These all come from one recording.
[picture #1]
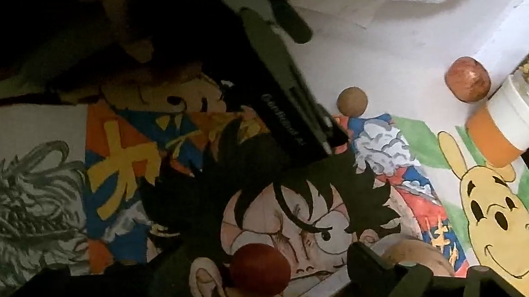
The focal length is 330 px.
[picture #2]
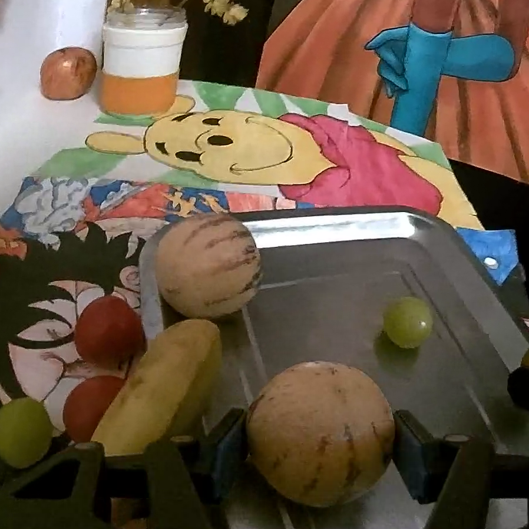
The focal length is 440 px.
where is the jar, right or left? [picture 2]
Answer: left
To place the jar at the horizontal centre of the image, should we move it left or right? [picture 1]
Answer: left
